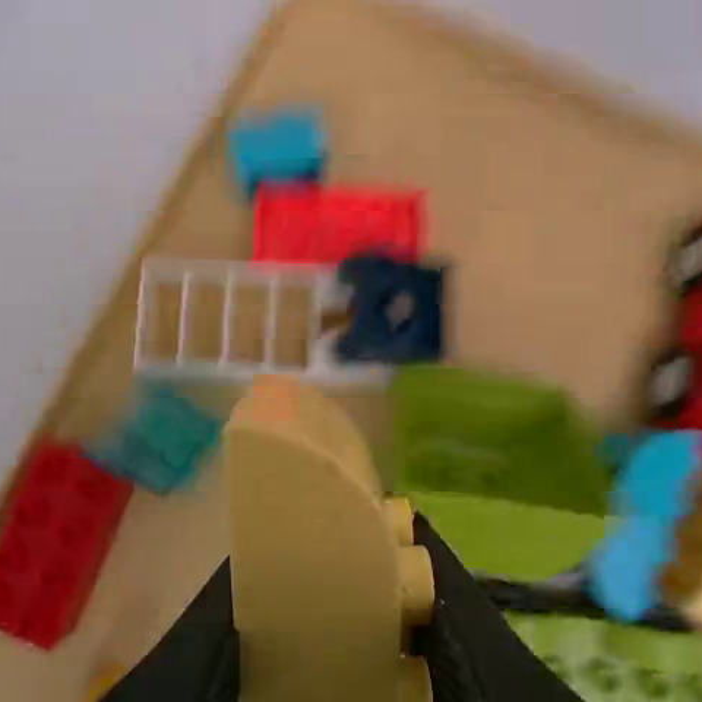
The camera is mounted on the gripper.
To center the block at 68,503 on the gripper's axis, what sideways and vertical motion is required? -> Left by 3.4 in; down by 2.0 in.
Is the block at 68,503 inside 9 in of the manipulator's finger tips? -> Yes.
